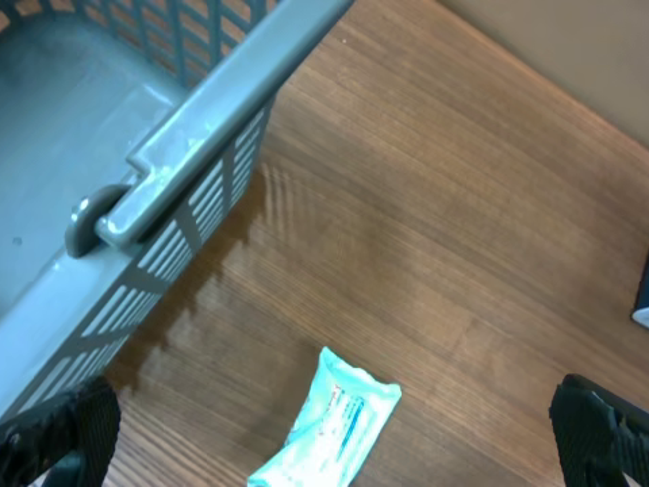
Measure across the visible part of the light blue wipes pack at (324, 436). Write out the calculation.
Physical size ≈ 6.3 cm
Edges: (296, 420), (364, 459)
Size in the image = √((364 - 296)² + (459 - 420)²) = 78 px
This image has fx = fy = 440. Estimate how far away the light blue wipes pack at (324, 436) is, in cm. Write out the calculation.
Depth = focal length × physical size / size in the image = 440 × 6.3 / 78 = 35.5 cm
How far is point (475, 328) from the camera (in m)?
0.417
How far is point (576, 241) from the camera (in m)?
0.457
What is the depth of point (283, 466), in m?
0.335
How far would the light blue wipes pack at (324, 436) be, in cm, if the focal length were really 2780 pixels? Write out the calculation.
Depth = focal length × physical size / size in the image = 2780 × 6.3 / 78 = 224.5 cm
